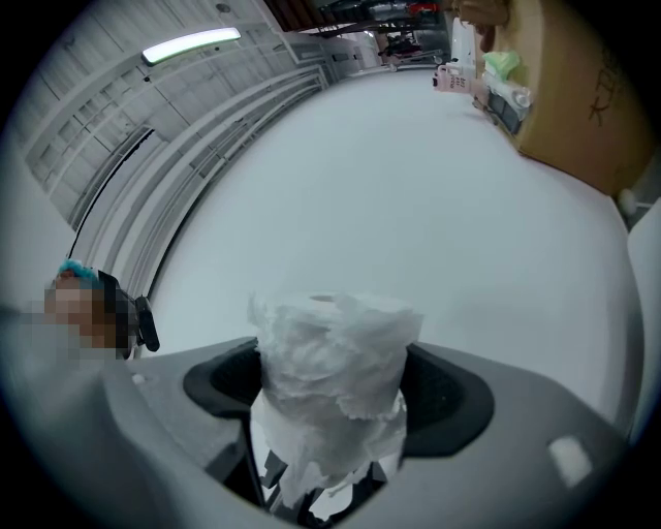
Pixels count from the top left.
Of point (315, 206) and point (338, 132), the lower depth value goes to point (315, 206).
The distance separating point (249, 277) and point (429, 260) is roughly 45.8 cm.
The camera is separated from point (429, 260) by 26.5 cm.
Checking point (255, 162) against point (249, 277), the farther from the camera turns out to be point (255, 162).
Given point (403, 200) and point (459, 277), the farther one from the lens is point (403, 200).
